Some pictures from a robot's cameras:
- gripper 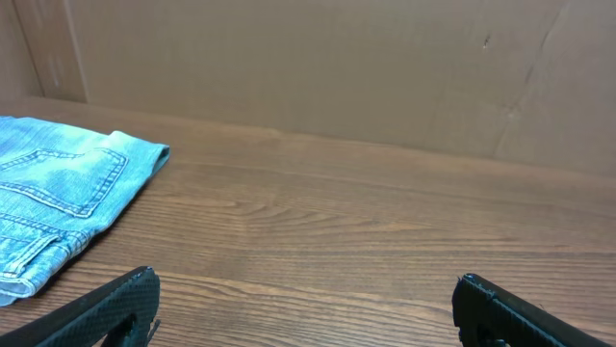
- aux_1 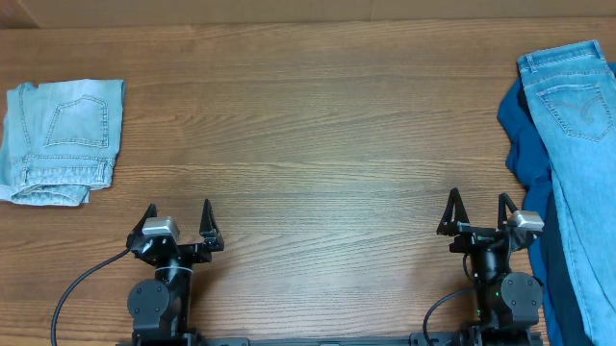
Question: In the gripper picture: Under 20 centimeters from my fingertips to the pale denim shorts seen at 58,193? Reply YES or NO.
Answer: NO

